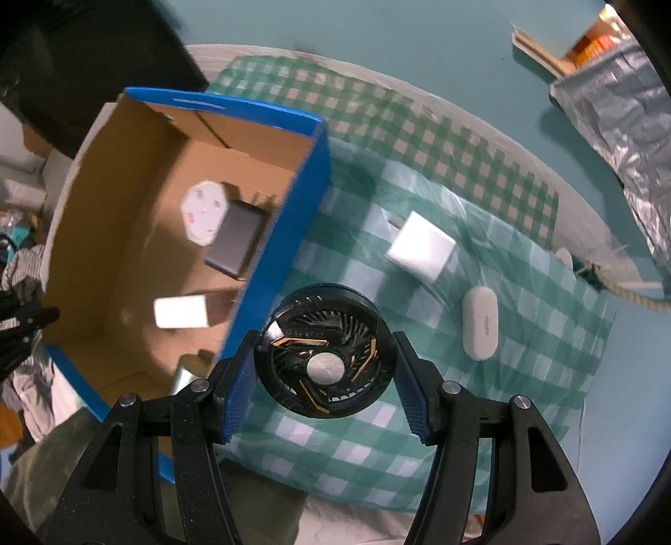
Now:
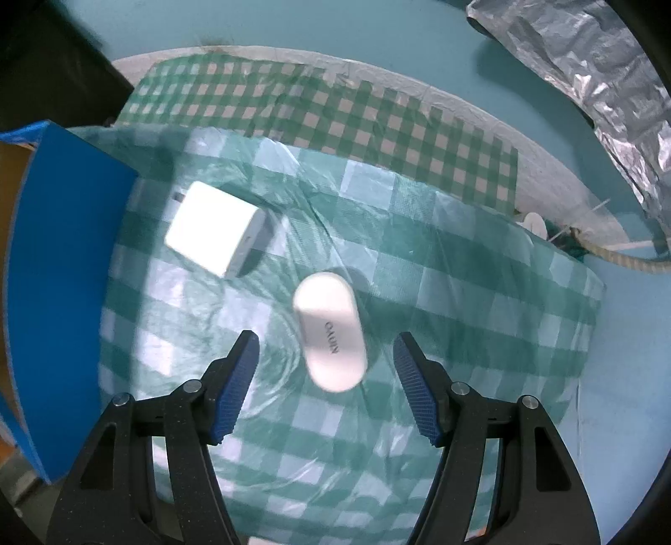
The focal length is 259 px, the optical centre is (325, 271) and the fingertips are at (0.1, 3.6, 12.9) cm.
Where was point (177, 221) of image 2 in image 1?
[398, 242]
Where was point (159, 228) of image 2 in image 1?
[360, 237]
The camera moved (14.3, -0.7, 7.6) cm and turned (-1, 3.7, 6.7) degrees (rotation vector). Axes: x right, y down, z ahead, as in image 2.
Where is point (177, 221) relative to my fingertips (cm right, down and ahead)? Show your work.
Same point in image 1: (398, 242)
Lens distortion: too large to triangulate
Depth: about 14.5 cm
Right of the camera: about -9.5 cm
Down from the camera: about -3.2 cm
From the fingertips = (right, down, depth) - fingertips = (-9.5, -3.2, 14.5) - (0.1, 3.6, 12.9) = (-9.6, -6.8, 1.6) cm
Between the fingers? no
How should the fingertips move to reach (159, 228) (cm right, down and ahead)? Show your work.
Same point in image 1: (360, 237)
Lens distortion: too large to triangulate
Depth: about 17.1 cm
Right of the camera: about -13.0 cm
Down from the camera: about -3.3 cm
From the fingertips = (right, down, depth) - fingertips = (-13.0, -3.3, 17.1) - (0.1, 3.6, 12.9) = (-13.1, -6.9, 4.2) cm
Between the fingers? no
